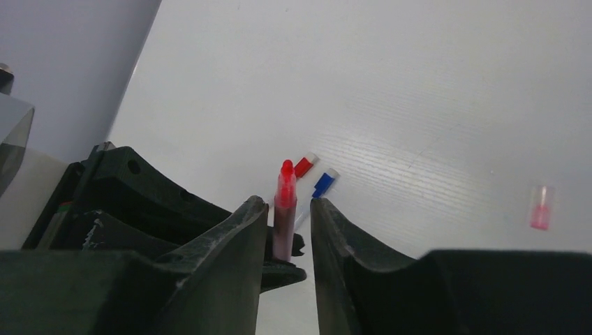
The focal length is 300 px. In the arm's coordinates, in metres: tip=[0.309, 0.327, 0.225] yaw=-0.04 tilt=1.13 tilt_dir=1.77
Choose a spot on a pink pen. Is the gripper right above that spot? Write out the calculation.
Pink pen: pixel (284, 209)
Going straight down, the gripper lands at: (288, 203)
Gap right in the image ≈ 0.001 m
Gap up in the image ≈ -0.004 m
Image right, in the arm's axes = (cos(yaw), sin(yaw)) = (cos(-0.04), sin(-0.04)) = (0.999, -0.040)
Image up, in the arm's axes = (-sin(yaw), cos(yaw)) = (0.040, 0.999)
Move = gap right × image right + gap up × image up = 0.001 × (0.999, -0.040) + (-0.004) × (0.040, 0.999) = (0.001, -0.004) m
Goal = tip + move = (0.309, 0.327) + (0.001, -0.004) = (0.310, 0.323) m
Length of the move = √(0.001² + (-0.004)²) = 0.004 m
Lined up (within 0.02 m)? 0.004 < 0.02, so yes
